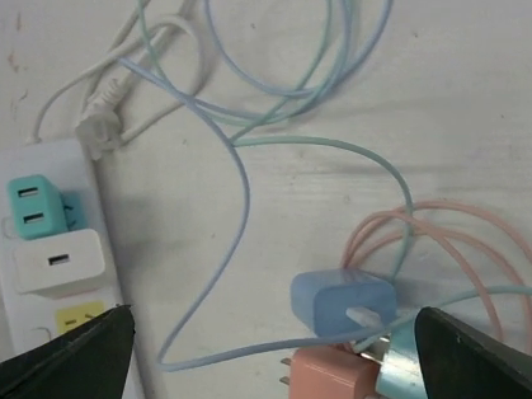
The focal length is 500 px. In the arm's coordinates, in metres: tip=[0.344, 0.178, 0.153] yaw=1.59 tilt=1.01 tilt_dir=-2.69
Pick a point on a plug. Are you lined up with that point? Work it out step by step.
Plug: at (332, 381)
Going straight down, the gripper lands at: (397, 297)
Gap right in the image ≈ -0.036 m
Gap up in the image ≈ -0.045 m
Image right, in the arm's axes = (cos(yaw), sin(yaw)) = (cos(1.59), sin(1.59)) = (-0.019, 1.000)
Image up, in the arm's axes = (-sin(yaw), cos(yaw)) = (-1.000, -0.019)
Move = gap right × image right + gap up × image up = -0.036 × (-0.019, 1.000) + (-0.045) × (-1.000, -0.019) = (0.046, -0.035) m
Goal = tip + move = (0.344, 0.178) + (0.046, -0.035) = (0.390, 0.143) m
Distance to move = √(0.046² + (-0.035)²) = 0.058 m
Lined up (within 0.02 m)? 0.058 ≥ 0.02, so no
